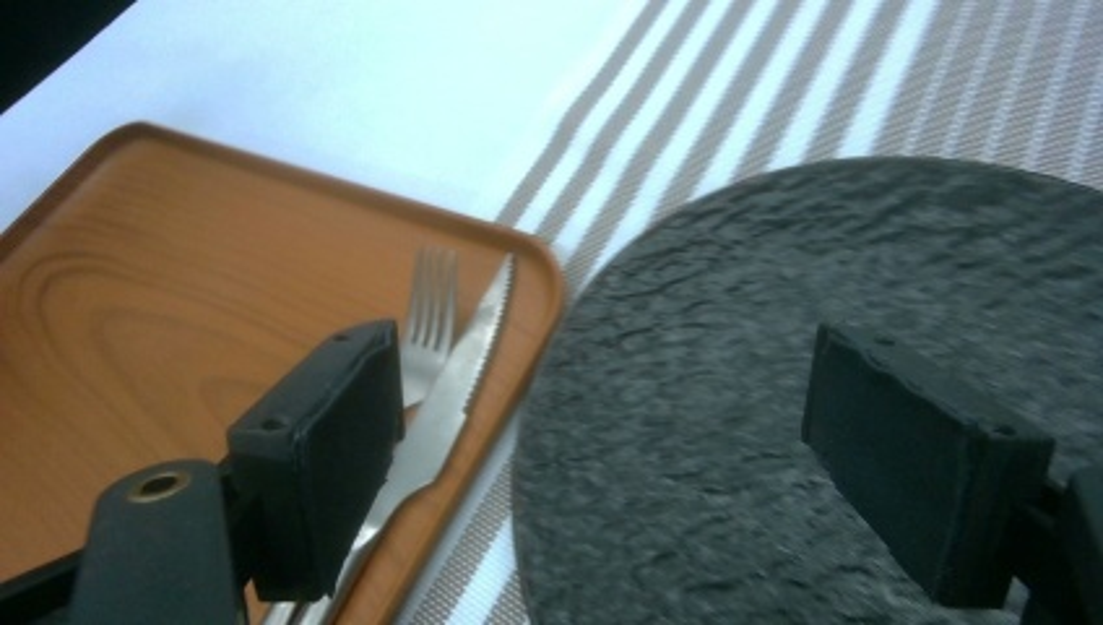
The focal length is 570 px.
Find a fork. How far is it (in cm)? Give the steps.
Location: (430, 316)
Edges: (420, 401), (437, 248)
Apparent size = sqrt((437 - 420)^2 + (401 - 248)^2) = 154 px
Actual size: about 6.1 cm
Depth = focal length * actual size / apparent size = 570 * 6.1 / 154 = 22.6 cm
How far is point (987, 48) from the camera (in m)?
0.230
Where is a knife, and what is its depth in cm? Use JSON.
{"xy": [422, 449], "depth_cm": 20.5}
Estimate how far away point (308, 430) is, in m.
0.067
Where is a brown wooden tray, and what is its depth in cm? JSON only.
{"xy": [193, 256], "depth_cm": 30.6}
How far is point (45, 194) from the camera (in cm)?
36.3
